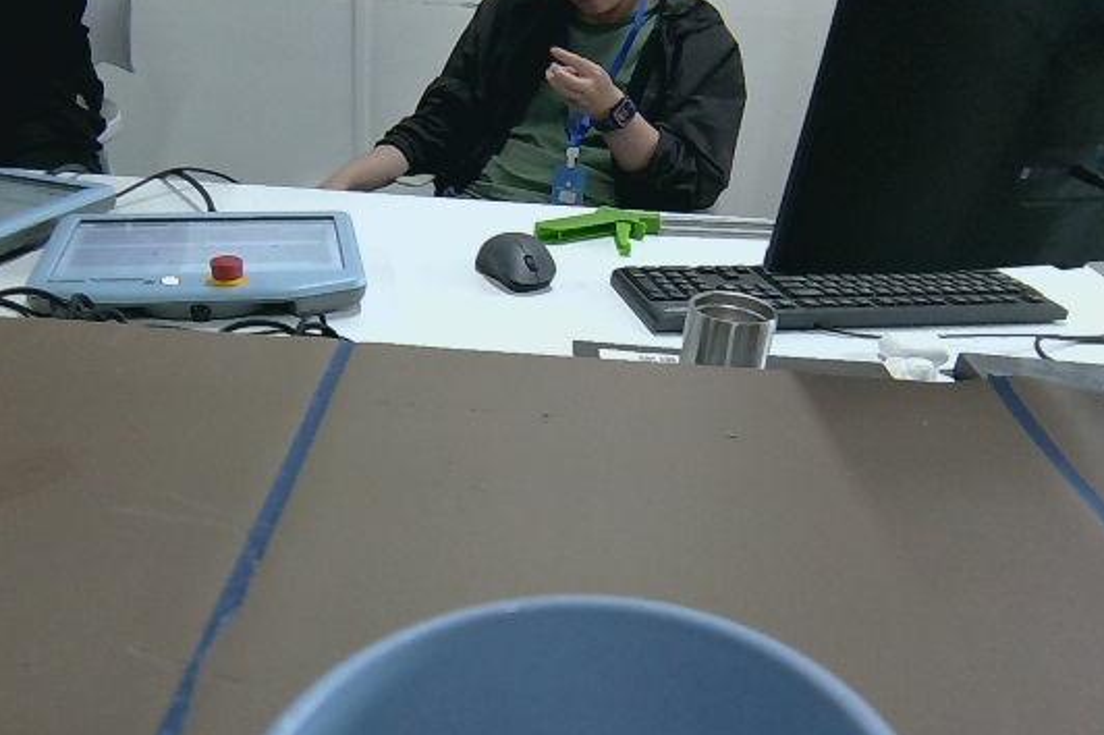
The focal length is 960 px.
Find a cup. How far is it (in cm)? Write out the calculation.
Position in the image: (727, 327)
Edges: (683, 326), (772, 331)
Span in the image = sqrt((772 - 683)^2 + (331 - 326)^2) = 89 px
Real span ≈ 5.6 cm
Distance from the camera = focal length * real span / span in the image = 960 * 5.6 / 89 = 60.4 cm
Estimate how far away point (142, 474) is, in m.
0.453
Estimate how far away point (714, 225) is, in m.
1.186
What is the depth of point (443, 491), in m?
0.455
